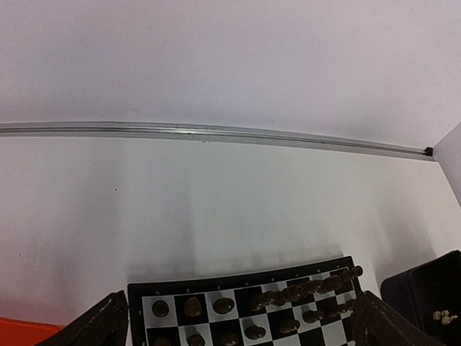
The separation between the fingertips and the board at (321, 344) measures 23 cm.
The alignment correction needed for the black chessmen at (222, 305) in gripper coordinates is 2 cm left and 13 cm down.
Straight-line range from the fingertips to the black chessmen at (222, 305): 17 cm.
